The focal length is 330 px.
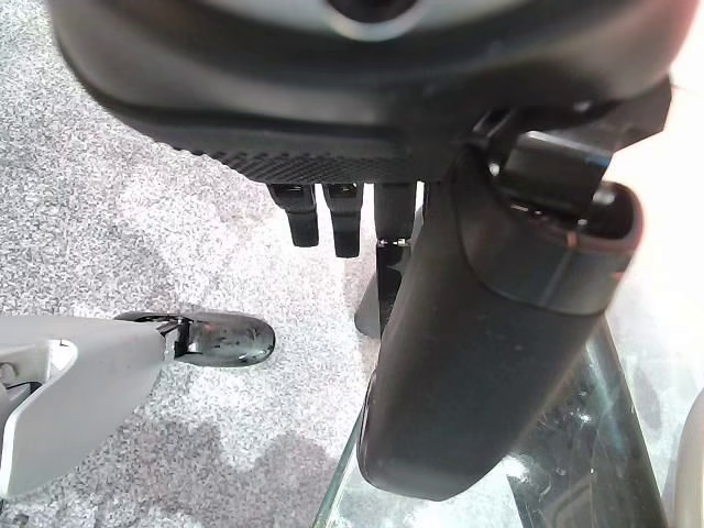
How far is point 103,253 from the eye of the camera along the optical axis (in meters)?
0.43

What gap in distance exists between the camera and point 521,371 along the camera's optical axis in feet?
0.20

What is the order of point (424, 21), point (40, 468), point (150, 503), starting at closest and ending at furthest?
point (424, 21) < point (40, 468) < point (150, 503)

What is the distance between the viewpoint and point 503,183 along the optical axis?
51 millimetres

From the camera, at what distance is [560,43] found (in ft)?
0.13

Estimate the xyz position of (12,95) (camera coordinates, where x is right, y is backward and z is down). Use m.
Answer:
(-0.469, -0.427, -0.248)

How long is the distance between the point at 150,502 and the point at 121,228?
0.34 meters

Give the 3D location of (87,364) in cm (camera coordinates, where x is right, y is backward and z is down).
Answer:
(-15.6, -18.7, 4.6)

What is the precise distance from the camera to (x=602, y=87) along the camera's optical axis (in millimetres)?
45

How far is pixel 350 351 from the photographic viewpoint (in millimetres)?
515

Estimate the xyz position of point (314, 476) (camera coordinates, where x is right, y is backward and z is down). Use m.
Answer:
(-0.072, -0.465, 0.272)

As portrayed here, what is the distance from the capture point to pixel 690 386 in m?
0.20

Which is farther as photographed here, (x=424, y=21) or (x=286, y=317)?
(x=286, y=317)

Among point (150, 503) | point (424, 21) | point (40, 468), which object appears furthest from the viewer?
point (150, 503)

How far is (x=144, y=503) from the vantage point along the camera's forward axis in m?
0.40

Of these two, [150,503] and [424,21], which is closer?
[424,21]

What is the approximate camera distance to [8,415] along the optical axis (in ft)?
0.45

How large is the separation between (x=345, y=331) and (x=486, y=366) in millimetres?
464

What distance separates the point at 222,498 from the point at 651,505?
0.45m

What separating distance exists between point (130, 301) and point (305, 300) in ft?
0.73

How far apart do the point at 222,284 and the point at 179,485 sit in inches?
10.03

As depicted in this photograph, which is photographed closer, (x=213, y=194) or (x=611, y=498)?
(x=611, y=498)
